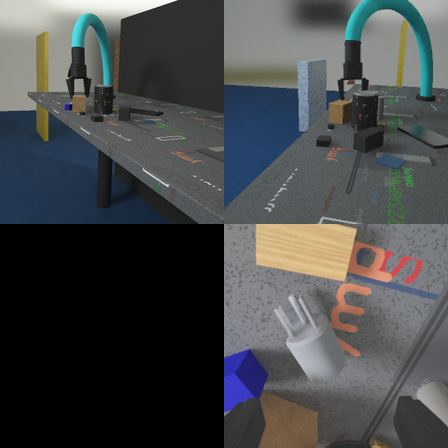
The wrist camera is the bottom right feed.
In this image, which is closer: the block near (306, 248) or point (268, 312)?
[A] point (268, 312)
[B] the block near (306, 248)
[B] the block near (306, 248)

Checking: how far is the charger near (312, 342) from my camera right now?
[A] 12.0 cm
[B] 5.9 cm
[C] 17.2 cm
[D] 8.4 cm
[D] 8.4 cm

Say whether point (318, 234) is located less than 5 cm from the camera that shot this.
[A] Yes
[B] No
[B] No

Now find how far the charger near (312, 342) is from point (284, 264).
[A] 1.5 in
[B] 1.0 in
[A] 1.5 in

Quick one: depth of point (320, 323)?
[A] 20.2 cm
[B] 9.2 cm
[B] 9.2 cm

